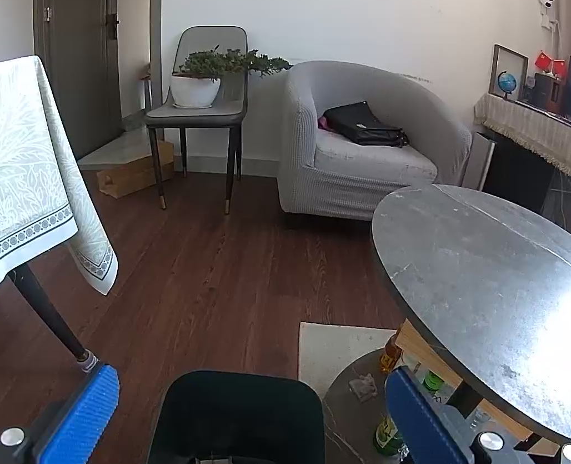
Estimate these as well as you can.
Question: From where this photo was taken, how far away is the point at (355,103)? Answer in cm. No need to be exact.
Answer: About 154 cm.

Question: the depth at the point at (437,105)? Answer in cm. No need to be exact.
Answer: The depth is 126 cm.

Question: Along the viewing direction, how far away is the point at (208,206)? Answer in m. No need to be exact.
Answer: The point at (208,206) sits about 1.54 m away.

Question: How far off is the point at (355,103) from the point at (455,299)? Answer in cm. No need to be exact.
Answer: It comes to 145 cm.

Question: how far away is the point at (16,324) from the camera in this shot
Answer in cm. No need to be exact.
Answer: It's roughly 78 cm from the lens.

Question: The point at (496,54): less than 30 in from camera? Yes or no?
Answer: No

